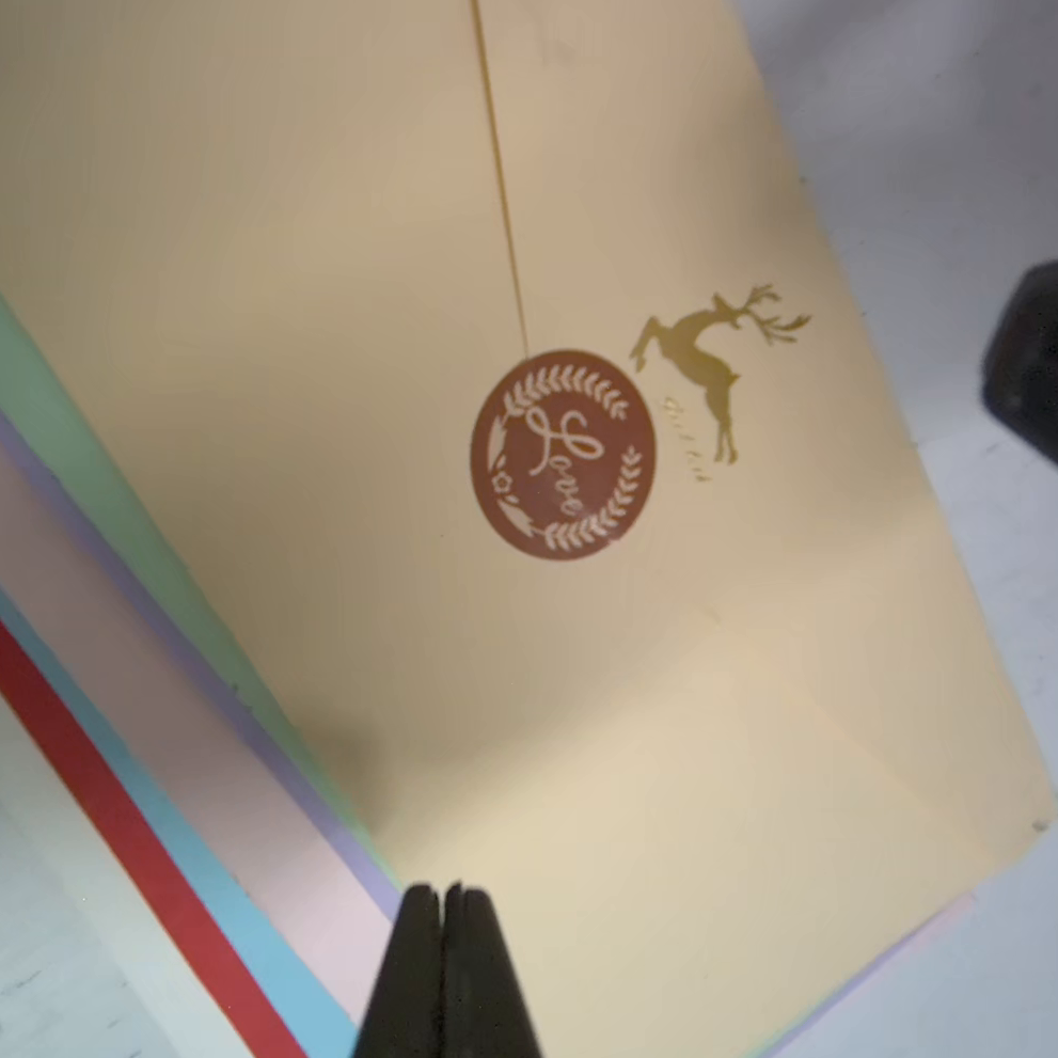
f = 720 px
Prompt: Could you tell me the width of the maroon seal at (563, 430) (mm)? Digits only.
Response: 32

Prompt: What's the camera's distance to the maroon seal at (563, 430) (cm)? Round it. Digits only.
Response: 12

